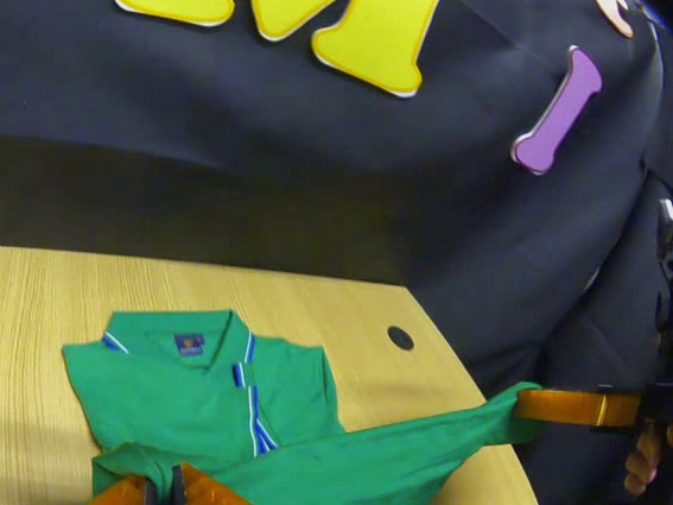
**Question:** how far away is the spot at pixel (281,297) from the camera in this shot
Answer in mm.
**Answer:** Roughly 438 mm.

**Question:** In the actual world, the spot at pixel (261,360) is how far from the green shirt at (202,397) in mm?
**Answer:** Roughly 78 mm.

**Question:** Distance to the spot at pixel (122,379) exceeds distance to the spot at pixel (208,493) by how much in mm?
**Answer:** Roughly 146 mm.

